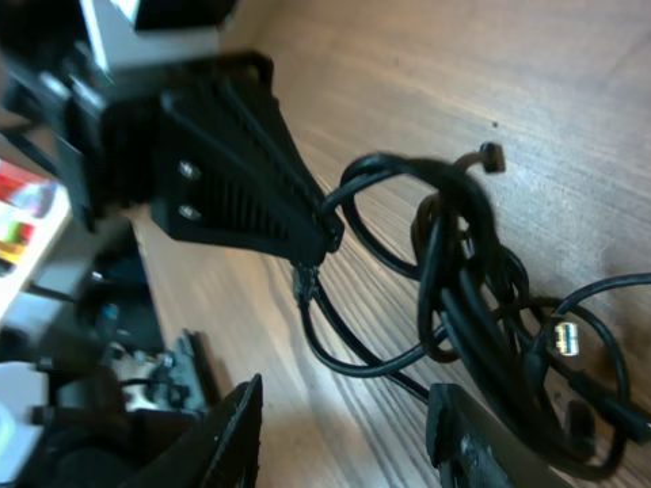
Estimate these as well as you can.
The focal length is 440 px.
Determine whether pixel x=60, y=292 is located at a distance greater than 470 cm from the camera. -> No
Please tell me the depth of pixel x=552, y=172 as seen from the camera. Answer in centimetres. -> The camera is separated from pixel x=552, y=172 by 28.8 cm.
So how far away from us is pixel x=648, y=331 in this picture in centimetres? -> Looking through the camera, pixel x=648, y=331 is about 21.7 cm away.
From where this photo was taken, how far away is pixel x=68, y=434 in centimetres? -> The distance from the camera to pixel x=68, y=434 is 29.4 cm.
